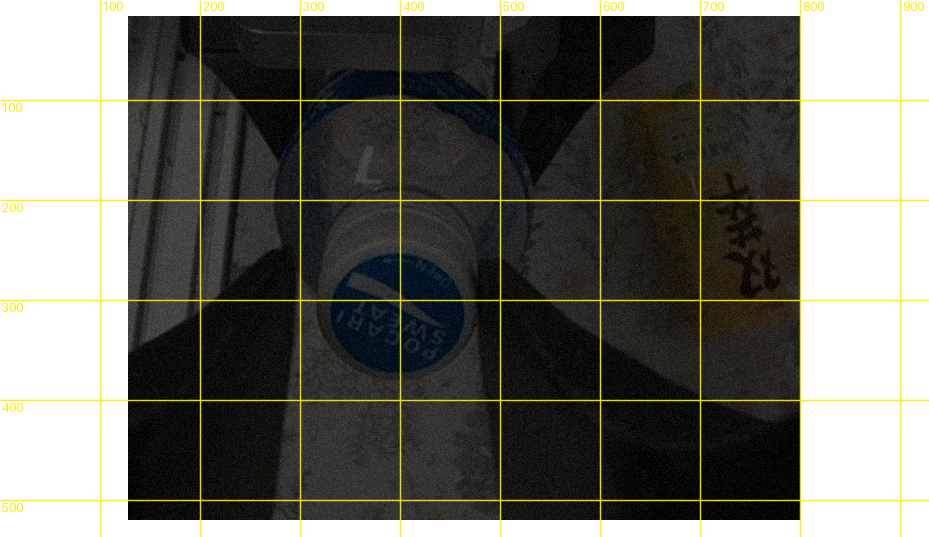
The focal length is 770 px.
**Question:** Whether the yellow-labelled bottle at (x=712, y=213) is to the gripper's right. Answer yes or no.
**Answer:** yes

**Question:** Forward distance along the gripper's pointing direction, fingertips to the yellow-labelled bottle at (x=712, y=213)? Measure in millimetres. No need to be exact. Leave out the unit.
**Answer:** 200

